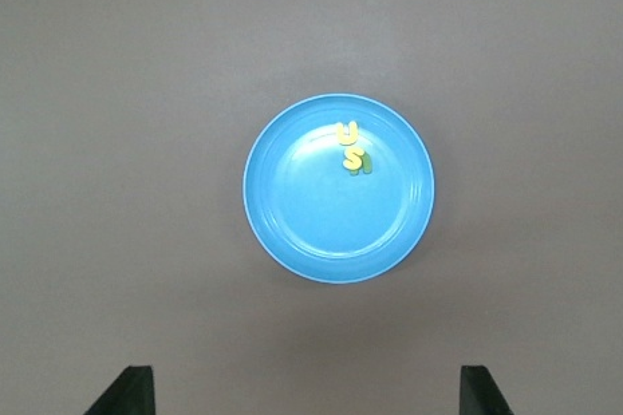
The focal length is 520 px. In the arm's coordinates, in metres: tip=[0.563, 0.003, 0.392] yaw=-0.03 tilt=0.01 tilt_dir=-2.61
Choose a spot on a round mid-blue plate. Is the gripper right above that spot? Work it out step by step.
Round mid-blue plate: at (339, 192)
Spot straight below the gripper: (335, 205)
Offset right in the picture ~ 0.005 m
Offset up in the picture ~ 0.014 m
Picture right, in the arm's axes = (cos(yaw), sin(yaw)) = (cos(-0.03), sin(-0.03)) = (1.000, -0.030)
Picture up, in the arm's axes = (-sin(yaw), cos(yaw)) = (0.030, 1.000)
Move = offset right * picture right + offset up * picture up = 0.005 * (1.000, -0.030) + 0.014 * (0.030, 1.000) = (0.005, 0.014) m
Goal = tip + move = (0.563, 0.003) + (0.005, 0.014) = (0.568, 0.017) m
Length of the move = sqrt(0.005**2 + 0.014**2) = 0.015 m
Lined up (within 0.02 m)? 0.015 < 0.02, so yes
